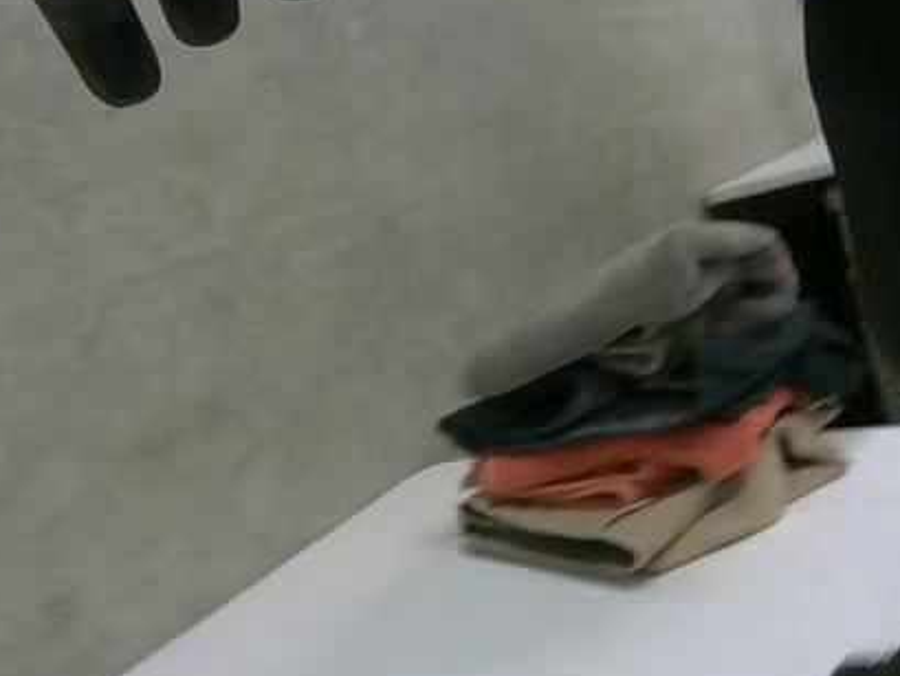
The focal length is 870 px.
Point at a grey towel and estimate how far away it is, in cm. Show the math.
Pixel: (725, 274)
Edges: (465, 384), (783, 247)
Size in pixels = sqrt((783 - 465)^2 + (384 - 247)^2) = 346 px
Real size: about 24.9 cm
Distance = focal length * real size / size in pixels = 870 * 24.9 / 346 = 62.6 cm
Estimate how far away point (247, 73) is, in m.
0.89
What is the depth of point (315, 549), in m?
0.83
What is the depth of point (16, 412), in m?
0.66
